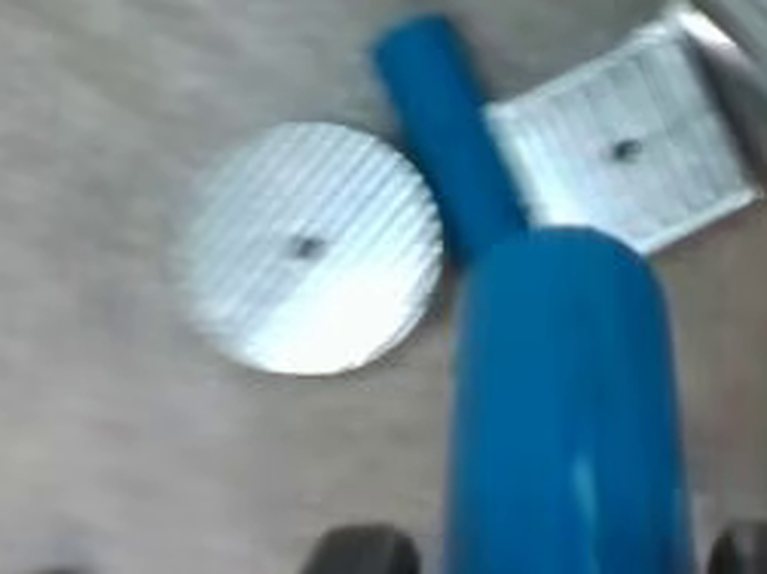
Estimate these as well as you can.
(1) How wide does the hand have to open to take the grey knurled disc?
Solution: ~5.0 cm
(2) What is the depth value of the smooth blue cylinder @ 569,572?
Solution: ~10.6 cm
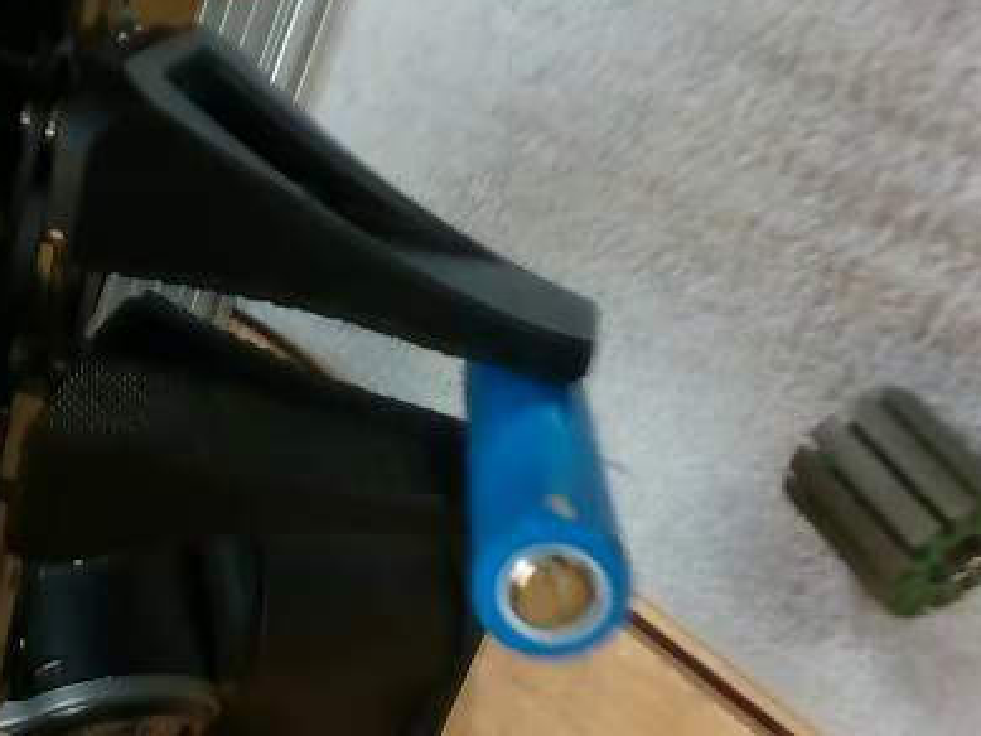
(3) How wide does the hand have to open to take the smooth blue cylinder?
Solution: ~1.7 cm
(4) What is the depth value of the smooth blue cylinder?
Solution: ~18.4 cm
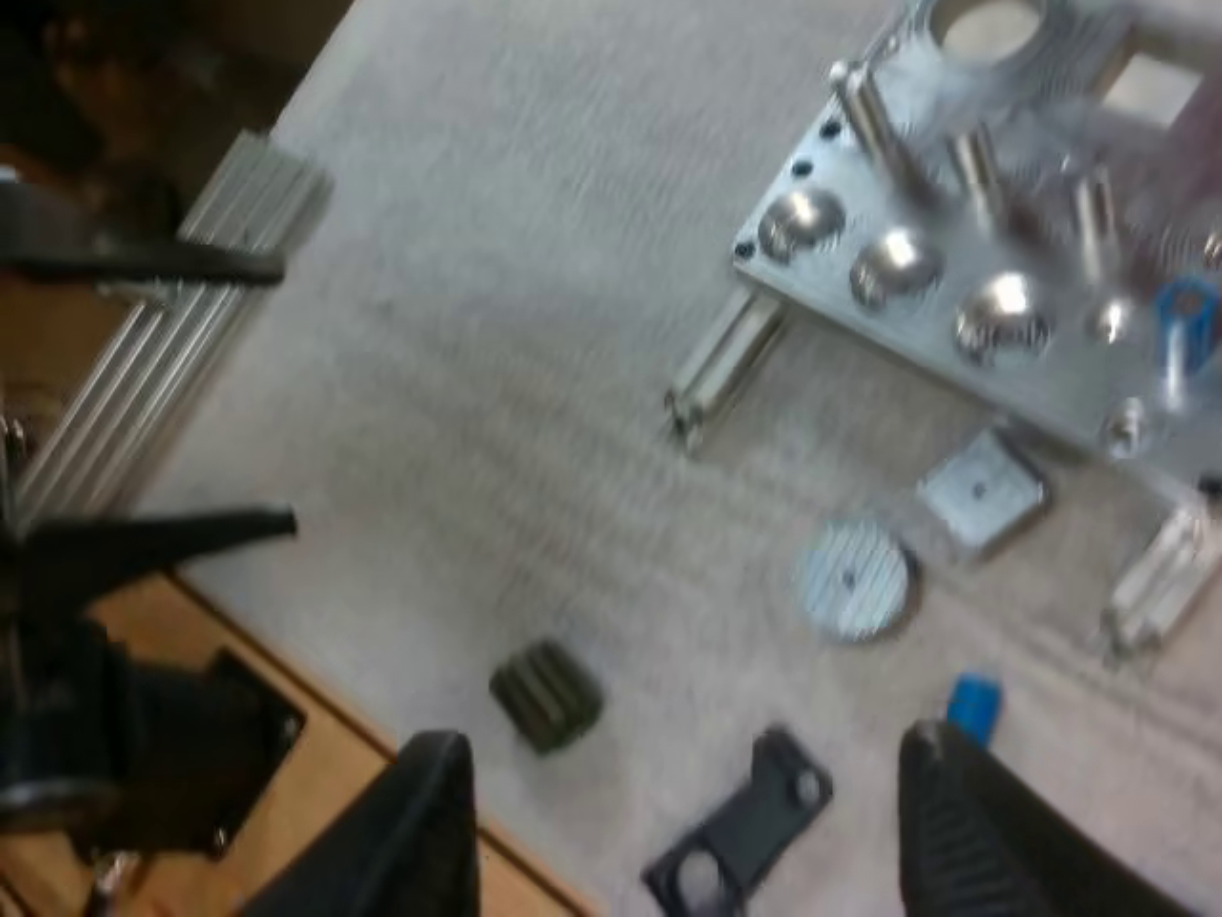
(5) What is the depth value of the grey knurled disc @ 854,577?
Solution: ~50.1 cm
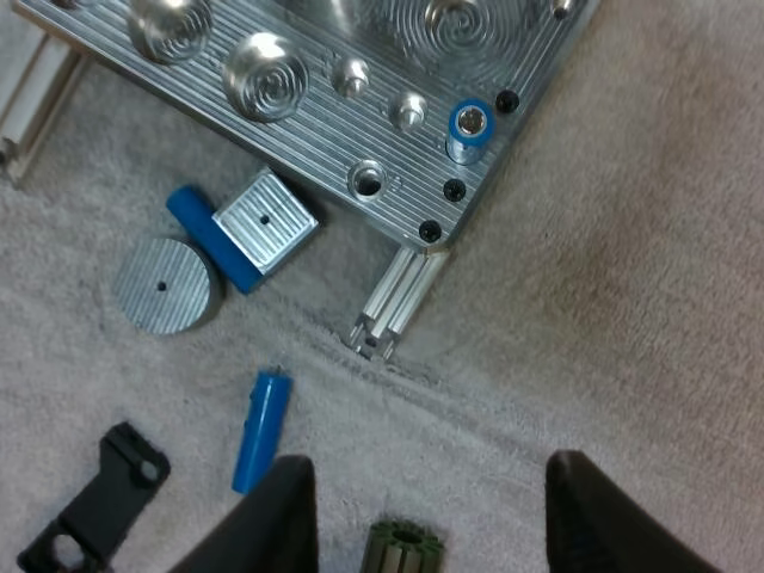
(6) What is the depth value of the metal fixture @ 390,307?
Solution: ~37.4 cm
